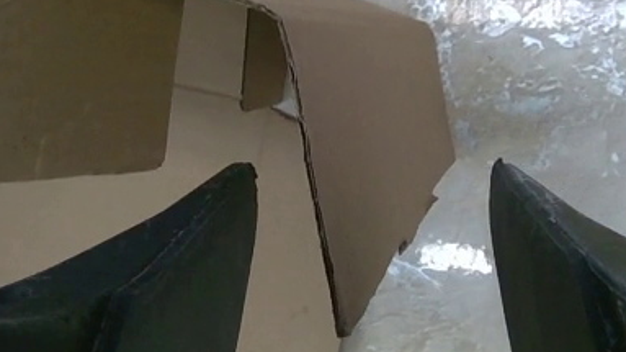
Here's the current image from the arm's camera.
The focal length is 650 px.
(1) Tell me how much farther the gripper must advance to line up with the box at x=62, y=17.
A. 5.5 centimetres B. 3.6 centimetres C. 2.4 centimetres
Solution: C
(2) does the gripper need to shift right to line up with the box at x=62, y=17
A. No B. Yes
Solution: A
